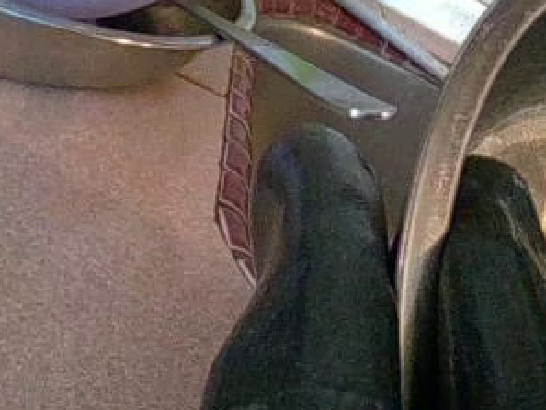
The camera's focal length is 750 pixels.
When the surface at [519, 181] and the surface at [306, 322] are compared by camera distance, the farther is the surface at [519, 181].
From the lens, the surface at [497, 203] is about 3 inches away.
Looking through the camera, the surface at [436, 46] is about 20 inches away.
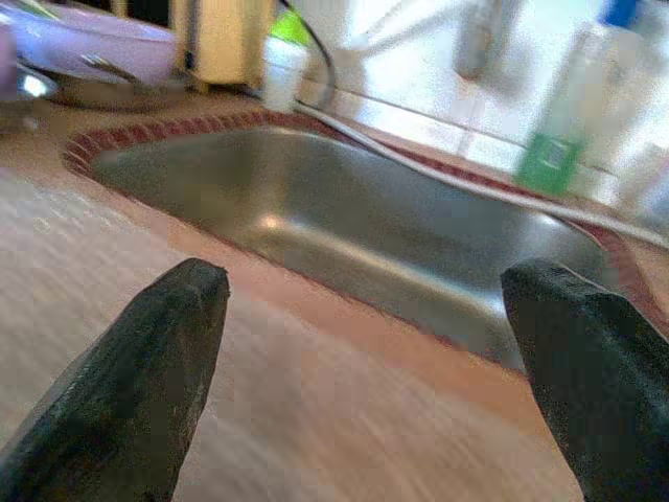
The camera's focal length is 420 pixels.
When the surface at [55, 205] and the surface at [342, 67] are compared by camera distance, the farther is the surface at [342, 67].
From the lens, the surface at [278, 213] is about 21 inches away.
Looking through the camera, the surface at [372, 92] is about 22 inches away.
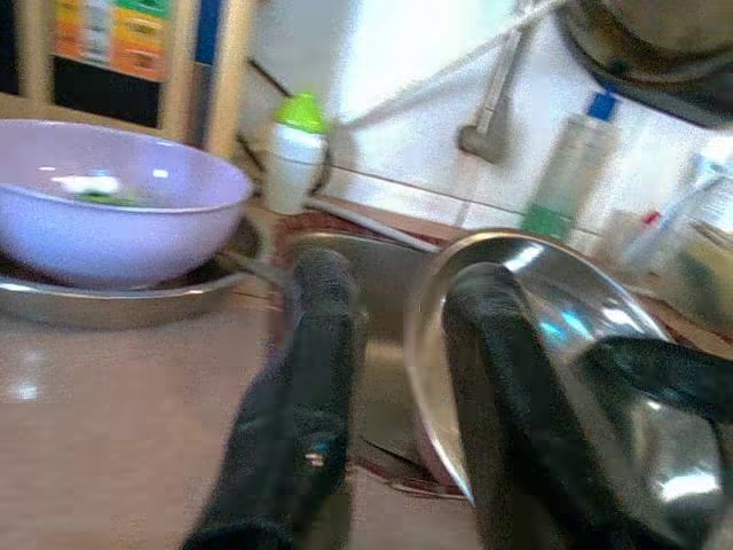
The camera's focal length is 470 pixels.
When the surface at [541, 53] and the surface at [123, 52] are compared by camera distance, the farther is the surface at [541, 53].
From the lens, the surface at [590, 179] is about 21 inches away.
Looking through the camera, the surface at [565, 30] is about 20 inches away.
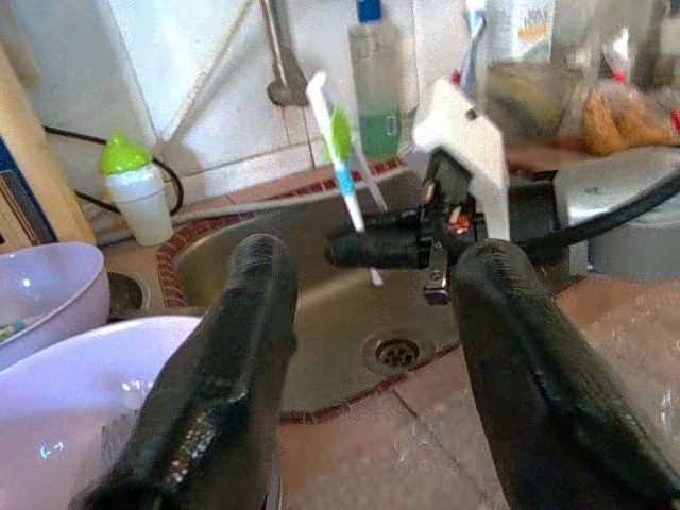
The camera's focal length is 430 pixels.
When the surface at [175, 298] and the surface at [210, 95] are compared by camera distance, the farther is the surface at [210, 95].
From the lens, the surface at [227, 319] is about 3 inches away.
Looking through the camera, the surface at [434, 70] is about 25 inches away.
